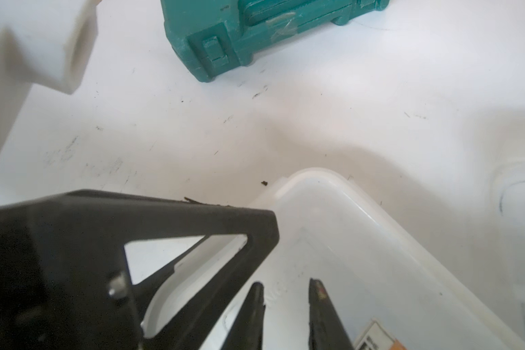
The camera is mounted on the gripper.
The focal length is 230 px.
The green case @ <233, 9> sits 0.238 m from the gripper's fingertips.
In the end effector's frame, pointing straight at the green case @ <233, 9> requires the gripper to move up.
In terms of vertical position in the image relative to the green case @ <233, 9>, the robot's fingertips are further down.
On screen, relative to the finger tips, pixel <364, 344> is lower.
